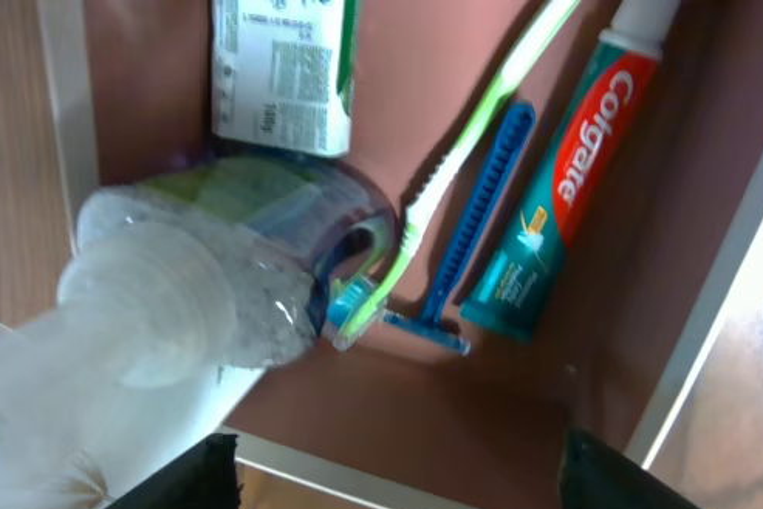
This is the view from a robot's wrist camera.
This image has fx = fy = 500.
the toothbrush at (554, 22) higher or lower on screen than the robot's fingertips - higher
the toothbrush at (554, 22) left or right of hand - right
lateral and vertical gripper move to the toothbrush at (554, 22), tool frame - right 59 millimetres, up 76 millimetres
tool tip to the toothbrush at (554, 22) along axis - 126 millimetres
